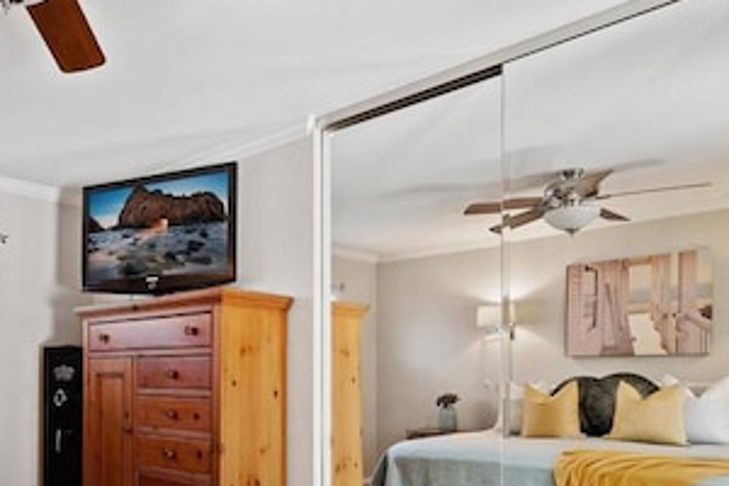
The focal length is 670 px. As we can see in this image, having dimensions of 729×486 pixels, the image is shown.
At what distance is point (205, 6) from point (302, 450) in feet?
6.45

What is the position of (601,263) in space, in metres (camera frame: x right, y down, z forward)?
(0.79, 0.09, 2.66)

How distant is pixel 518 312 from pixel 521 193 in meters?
0.45

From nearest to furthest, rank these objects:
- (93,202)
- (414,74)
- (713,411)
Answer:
(713,411), (414,74), (93,202)

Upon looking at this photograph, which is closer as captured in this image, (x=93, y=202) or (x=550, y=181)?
(x=550, y=181)

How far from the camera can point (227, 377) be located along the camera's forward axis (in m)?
2.87

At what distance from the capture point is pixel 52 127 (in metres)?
3.04

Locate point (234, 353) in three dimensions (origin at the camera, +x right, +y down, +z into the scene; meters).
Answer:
(-0.58, 0.49, 2.92)

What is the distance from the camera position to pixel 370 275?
3.31 meters

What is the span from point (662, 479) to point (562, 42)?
152 cm

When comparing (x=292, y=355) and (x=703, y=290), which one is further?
(x=292, y=355)

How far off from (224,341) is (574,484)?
1458mm

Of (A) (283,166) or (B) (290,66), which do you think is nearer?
(B) (290,66)

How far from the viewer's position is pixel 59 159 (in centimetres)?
346

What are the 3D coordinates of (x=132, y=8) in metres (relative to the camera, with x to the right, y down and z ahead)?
(-0.75, -0.75, 2.14)

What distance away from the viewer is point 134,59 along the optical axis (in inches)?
97.8

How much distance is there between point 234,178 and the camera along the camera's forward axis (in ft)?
11.3

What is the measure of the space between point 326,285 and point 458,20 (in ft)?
4.15

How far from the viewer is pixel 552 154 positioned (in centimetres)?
277

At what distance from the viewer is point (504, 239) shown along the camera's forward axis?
286 cm

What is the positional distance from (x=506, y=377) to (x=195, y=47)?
1.72m

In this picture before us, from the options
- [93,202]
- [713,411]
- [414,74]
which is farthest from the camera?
[93,202]

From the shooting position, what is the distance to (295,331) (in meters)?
3.21
